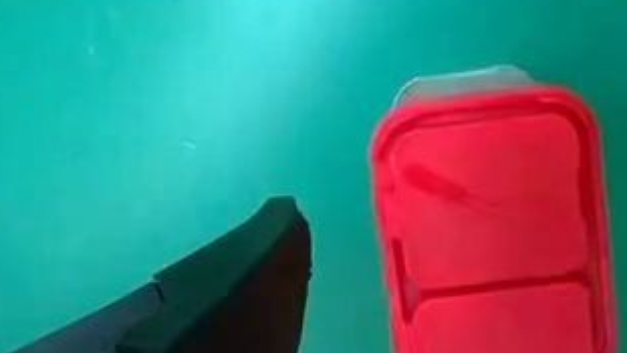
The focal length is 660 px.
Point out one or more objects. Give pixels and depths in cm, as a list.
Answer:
- red paprika tin [494,249]: 13.9 cm

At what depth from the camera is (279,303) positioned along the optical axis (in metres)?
0.091

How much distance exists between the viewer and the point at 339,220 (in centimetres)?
23.9

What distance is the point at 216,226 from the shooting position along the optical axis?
244 mm

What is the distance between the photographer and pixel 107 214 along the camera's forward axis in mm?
248

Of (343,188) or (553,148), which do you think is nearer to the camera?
(553,148)

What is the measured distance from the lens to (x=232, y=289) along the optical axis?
76 mm

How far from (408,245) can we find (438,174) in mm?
17

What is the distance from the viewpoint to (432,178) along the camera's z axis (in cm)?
13.9

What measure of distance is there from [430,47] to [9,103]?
0.146 m

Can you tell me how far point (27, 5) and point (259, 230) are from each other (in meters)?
0.179

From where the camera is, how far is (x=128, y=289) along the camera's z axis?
0.831ft

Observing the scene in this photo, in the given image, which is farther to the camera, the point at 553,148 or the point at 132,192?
the point at 132,192

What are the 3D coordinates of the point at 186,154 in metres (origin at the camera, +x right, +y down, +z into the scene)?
(-0.043, -0.008, 0.240)

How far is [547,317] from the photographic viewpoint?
0.138 metres

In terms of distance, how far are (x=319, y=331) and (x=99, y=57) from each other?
12.4 cm

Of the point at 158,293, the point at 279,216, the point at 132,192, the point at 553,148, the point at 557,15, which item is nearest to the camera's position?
the point at 158,293

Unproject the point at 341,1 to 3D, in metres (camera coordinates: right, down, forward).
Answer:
(0.010, -0.060, 0.222)
